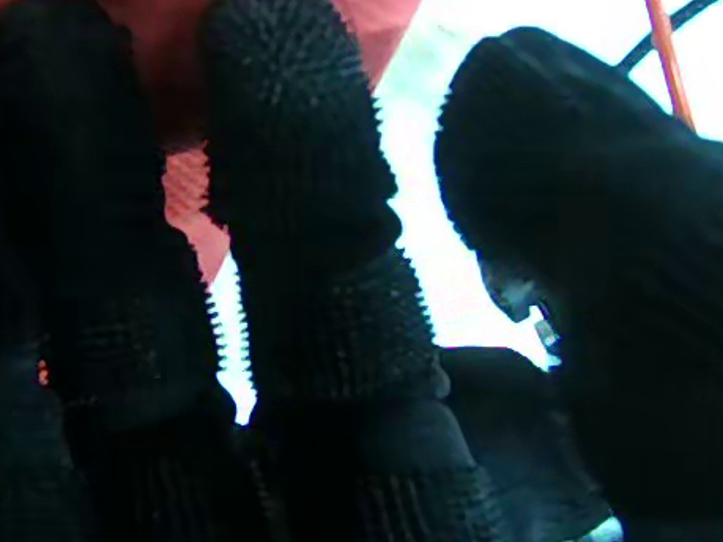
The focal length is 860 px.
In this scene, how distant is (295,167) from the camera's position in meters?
0.097

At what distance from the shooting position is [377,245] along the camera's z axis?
104mm

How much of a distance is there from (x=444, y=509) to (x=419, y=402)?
0.039ft

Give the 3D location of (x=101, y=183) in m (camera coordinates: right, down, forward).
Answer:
(-0.030, -0.010, 0.097)

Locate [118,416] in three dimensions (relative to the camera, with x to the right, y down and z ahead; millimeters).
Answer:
(-28, 17, 97)

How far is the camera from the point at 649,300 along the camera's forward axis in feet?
0.235

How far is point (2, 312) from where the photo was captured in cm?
8.6

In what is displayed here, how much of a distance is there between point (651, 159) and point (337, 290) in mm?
38

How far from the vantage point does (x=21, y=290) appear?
8.9 cm

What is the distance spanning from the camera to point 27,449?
0.084m

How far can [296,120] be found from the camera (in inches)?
3.80

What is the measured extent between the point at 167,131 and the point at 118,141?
0.017 meters

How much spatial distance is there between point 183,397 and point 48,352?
0.017 metres

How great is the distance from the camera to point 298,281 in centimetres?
10.1

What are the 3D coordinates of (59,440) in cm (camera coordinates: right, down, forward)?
(-3.2, 1.8, 8.8)

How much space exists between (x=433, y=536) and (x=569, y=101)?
0.158 ft

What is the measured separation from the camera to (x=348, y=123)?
0.325ft
